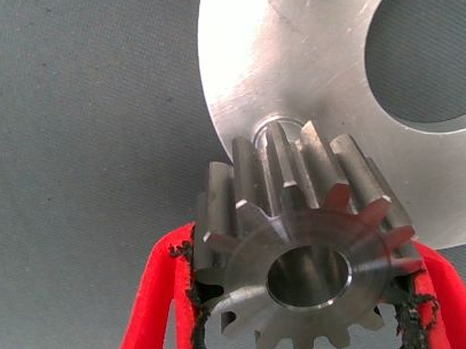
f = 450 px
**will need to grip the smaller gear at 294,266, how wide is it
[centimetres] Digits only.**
3.9

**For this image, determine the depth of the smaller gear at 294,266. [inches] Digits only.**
3.3

